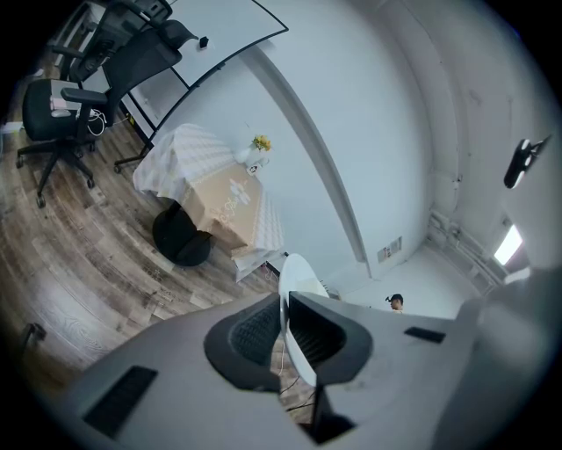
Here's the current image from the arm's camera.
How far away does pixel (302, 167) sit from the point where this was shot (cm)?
125.8
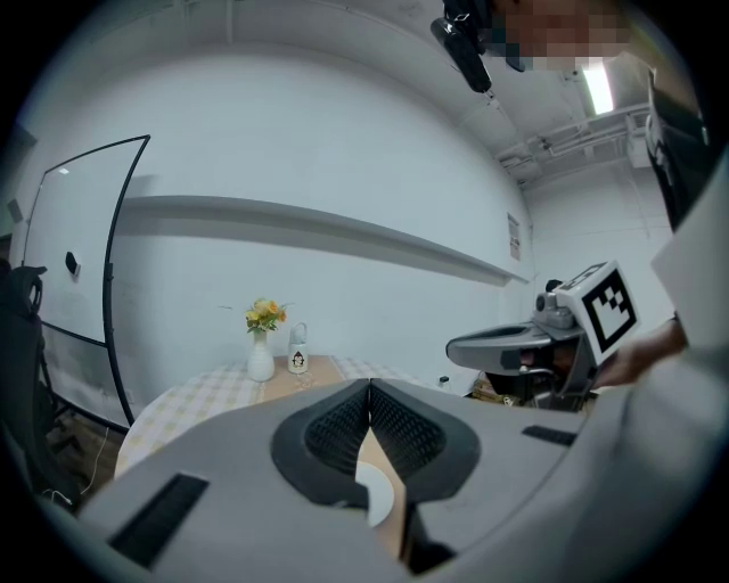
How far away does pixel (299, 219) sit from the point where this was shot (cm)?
86.4
